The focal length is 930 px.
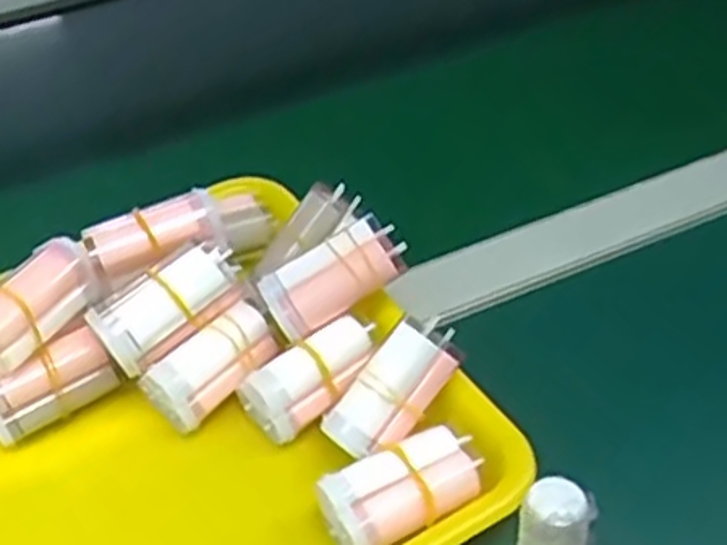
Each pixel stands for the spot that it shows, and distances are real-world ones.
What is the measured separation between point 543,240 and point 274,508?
412mm

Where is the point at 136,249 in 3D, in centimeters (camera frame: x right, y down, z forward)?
(-10.8, -1.1, 43.9)

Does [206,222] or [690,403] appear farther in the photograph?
[690,403]

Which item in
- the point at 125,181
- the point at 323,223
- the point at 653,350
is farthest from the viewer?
the point at 125,181

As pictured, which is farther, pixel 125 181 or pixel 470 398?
pixel 125 181

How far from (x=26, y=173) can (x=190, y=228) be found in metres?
1.143

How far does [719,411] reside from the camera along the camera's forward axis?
2.203 ft

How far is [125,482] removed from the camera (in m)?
0.446

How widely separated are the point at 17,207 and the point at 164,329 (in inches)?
48.39

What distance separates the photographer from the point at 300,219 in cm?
47.1

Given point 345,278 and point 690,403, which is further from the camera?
point 690,403

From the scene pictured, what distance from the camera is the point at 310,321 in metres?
0.437

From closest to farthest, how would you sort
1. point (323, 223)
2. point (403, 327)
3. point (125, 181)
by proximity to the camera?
point (403, 327) → point (323, 223) → point (125, 181)

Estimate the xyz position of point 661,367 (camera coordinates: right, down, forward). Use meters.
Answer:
(0.209, 0.067, 0.666)

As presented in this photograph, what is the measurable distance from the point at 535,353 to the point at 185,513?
36.4 cm

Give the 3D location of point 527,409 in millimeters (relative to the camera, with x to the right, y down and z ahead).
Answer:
(134, 113, 770)

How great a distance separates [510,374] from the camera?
2.474 ft

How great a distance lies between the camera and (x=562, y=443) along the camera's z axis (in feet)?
2.531

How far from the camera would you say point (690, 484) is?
0.738 meters

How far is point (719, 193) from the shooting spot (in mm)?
612

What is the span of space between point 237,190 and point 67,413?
15.7cm

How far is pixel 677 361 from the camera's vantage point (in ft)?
2.145

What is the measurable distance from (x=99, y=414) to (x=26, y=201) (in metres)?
1.167
